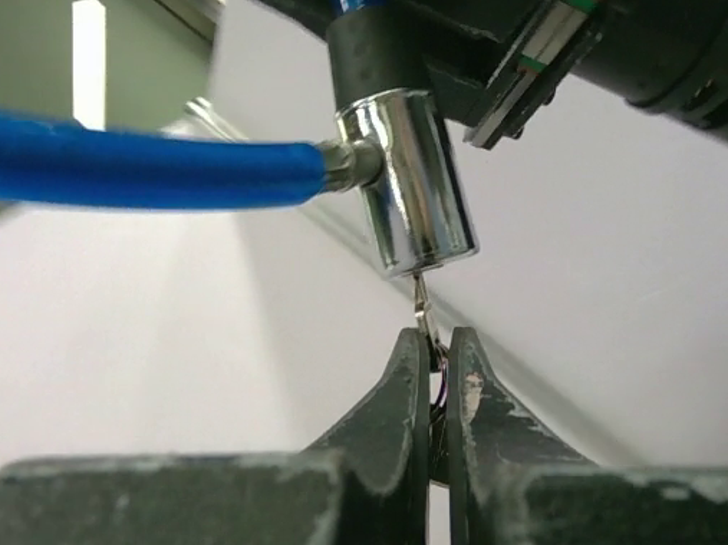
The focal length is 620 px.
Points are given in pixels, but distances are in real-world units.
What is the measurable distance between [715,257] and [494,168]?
0.905 feet

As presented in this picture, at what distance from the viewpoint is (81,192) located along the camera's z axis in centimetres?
9.2

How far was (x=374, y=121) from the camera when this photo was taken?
0.434 feet

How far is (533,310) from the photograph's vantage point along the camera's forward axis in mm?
844

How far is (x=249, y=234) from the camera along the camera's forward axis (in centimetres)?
93.6

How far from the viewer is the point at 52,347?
0.774 meters

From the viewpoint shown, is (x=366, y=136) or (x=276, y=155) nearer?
(x=276, y=155)

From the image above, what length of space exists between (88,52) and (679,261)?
3.965 ft

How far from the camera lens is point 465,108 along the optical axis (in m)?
0.168

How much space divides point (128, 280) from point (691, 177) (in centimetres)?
69.1

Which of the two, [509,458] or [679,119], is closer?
[509,458]

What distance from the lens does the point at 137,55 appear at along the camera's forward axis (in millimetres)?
1391

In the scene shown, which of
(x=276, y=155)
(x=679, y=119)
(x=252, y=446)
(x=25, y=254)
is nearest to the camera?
(x=276, y=155)

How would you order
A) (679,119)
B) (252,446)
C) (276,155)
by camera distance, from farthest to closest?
(252,446) > (679,119) > (276,155)

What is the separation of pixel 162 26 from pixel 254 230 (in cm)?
74.5

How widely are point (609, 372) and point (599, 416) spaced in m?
0.098

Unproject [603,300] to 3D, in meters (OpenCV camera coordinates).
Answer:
(0.308, 0.036, 0.763)

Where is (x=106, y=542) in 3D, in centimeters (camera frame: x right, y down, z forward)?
(-1.3, 1.4, 3.4)

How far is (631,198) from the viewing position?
66.1 centimetres

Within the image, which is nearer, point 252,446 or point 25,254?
point 252,446

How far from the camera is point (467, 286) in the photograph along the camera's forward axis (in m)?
0.891

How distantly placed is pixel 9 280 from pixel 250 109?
38.4 centimetres

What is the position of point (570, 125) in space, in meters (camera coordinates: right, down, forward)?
(0.228, -0.162, 0.655)
